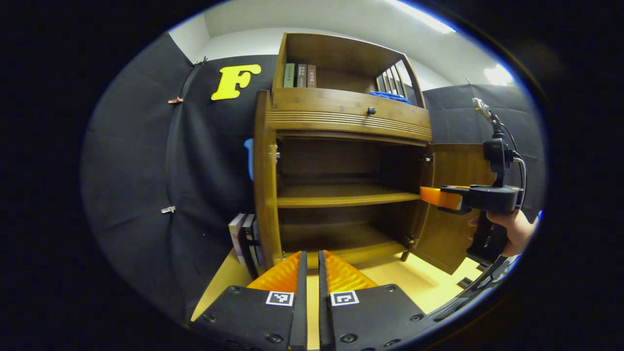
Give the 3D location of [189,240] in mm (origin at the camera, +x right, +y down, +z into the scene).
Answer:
(-788, 458, 719)

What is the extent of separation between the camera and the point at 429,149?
1.423 feet

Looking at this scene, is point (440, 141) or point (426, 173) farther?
point (440, 141)

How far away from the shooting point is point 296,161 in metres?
0.78

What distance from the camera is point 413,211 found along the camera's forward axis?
0.54 metres

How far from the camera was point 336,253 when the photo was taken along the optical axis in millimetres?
608

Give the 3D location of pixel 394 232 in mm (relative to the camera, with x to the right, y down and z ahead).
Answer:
(435, 310, 674)

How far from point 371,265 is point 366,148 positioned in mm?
704

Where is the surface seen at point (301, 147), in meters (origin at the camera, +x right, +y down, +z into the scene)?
(-0.043, -0.180, 0.777)

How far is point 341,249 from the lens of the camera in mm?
634

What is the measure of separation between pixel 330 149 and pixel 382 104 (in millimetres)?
429

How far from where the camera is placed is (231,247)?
0.83 m

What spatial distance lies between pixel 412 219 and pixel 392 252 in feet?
0.62

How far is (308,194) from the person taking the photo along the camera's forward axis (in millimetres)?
566

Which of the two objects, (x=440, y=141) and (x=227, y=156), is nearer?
(x=227, y=156)

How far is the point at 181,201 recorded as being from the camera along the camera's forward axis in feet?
2.27

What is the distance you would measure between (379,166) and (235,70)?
1.12m

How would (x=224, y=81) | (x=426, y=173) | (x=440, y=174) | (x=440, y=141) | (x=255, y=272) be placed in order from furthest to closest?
(x=440, y=141)
(x=224, y=81)
(x=255, y=272)
(x=426, y=173)
(x=440, y=174)

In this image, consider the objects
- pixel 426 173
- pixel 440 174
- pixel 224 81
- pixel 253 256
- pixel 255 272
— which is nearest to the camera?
pixel 440 174

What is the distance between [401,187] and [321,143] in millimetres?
471

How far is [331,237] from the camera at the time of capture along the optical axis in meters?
0.75

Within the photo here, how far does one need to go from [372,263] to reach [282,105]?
0.82 meters
